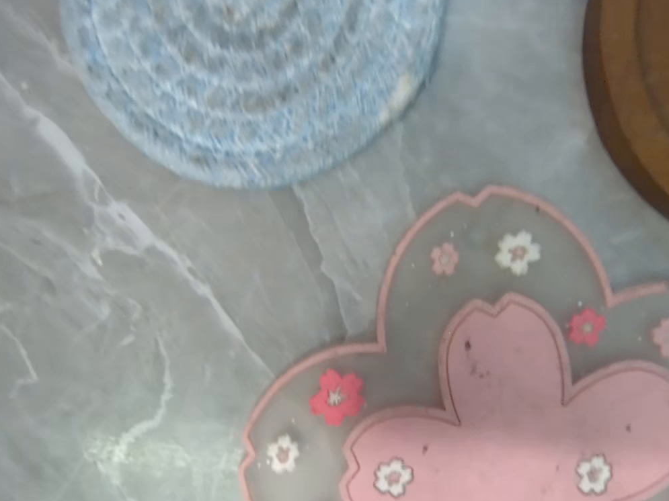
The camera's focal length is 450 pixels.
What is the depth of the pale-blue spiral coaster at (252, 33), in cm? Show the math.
Physical size ≈ 10.2 cm
Edges: (66, 44), (439, 44)
Size in pixels = 439 − 66 = 373 px
Distance = focal length × physical size / size in pixels = 450 × 10.2 / 373 = 12.3 cm
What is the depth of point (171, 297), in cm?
13.1
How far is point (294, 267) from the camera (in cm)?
13.1
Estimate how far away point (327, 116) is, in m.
0.125
